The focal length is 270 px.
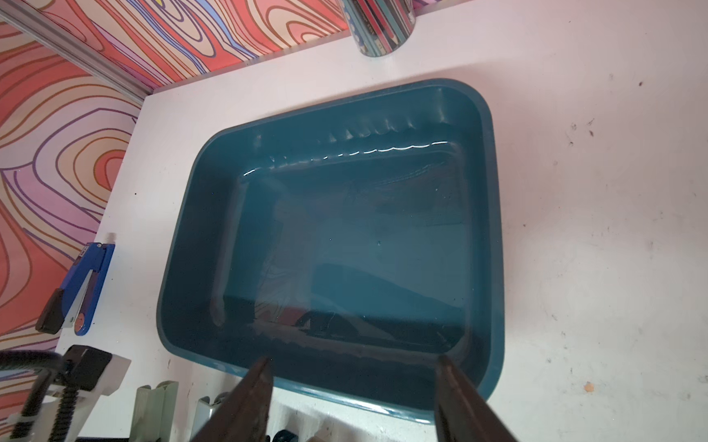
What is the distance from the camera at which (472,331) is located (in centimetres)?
23.9

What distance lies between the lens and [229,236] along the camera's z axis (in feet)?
1.254

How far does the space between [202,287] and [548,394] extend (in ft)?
1.229

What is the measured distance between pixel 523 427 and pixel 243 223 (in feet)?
1.187

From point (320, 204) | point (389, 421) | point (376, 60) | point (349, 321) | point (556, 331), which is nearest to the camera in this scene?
point (556, 331)

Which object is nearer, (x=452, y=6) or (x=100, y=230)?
(x=452, y=6)

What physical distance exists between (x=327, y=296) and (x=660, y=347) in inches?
10.56

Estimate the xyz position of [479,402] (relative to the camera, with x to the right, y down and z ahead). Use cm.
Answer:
(3.3, 4.4, 7.2)

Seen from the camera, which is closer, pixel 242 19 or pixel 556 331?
pixel 556 331

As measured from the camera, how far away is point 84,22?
1.704 ft

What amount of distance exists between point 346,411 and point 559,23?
424 millimetres

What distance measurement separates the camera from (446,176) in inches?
11.14

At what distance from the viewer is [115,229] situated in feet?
1.749

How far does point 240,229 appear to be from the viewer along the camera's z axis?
0.384m

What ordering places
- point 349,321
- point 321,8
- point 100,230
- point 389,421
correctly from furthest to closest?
point 100,230
point 321,8
point 349,321
point 389,421

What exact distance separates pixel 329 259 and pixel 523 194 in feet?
0.674

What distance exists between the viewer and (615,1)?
261mm

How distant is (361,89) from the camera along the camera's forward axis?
1.198ft

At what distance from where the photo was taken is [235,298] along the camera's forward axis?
1.164ft

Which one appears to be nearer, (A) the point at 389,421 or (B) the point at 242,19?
(A) the point at 389,421

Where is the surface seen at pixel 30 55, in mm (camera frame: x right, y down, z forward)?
(-611, -293, 519)

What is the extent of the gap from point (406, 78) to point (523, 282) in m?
0.253

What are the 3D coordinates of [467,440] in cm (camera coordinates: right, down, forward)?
(2.8, 5.1, 6.9)
